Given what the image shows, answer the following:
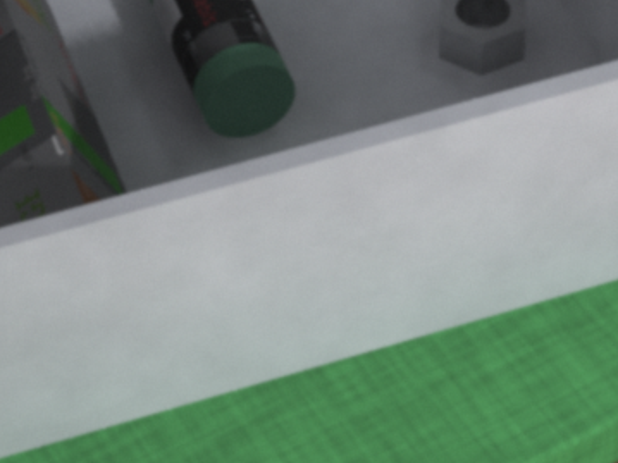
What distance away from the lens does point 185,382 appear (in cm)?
90.9

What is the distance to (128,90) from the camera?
1036mm

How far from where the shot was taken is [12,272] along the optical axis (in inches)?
32.60

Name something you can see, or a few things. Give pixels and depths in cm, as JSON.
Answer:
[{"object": "nut", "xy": [477, 42], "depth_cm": 102.3}]

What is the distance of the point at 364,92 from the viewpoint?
3.386ft

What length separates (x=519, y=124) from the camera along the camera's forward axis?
86.6 centimetres

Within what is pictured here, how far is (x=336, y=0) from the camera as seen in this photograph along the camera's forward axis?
42.25 inches
